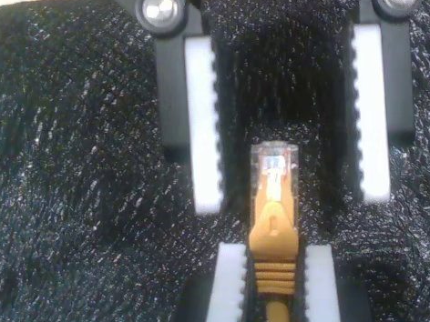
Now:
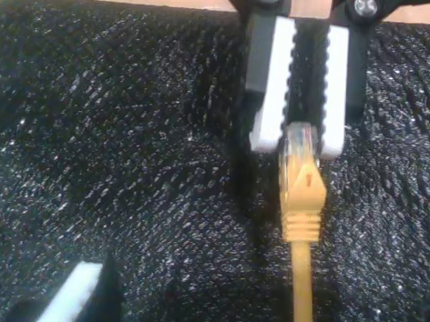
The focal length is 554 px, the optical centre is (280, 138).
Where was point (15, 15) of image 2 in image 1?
[9, 26]
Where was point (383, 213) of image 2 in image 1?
out of view
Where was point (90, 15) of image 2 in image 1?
[89, 9]
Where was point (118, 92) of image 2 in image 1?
[134, 88]
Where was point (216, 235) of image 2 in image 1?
hidden
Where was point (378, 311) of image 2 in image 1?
out of view
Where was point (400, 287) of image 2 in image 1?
out of view
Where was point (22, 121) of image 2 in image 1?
[36, 140]
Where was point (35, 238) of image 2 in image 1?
[72, 267]
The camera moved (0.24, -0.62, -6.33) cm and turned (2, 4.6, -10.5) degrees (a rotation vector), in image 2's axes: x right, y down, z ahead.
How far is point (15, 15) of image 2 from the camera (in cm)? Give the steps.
Same point in image 1: (9, 26)
Lens distortion: small
Corrected for the turn = (9, 26) rotated by (-2, -4.6, 10.5) degrees = (-21, -12)
Shift in x = -21 − 15 = -36 px
Pixels from centre = -21 − 280 = -301 px
Depth = (focal length × move right − pixels from centre × move ahead) ÷ shift = (554 × 0.24 − (-301) × (-6.33)) ÷ (-36) = (132.96 − 1905.33) ÷ (-36) = -1772.37 ÷ (-36) = 49.2 cm
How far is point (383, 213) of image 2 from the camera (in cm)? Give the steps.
Same point in image 1: out of view, so can't triangulate
Depth ≈ 43.1 cm
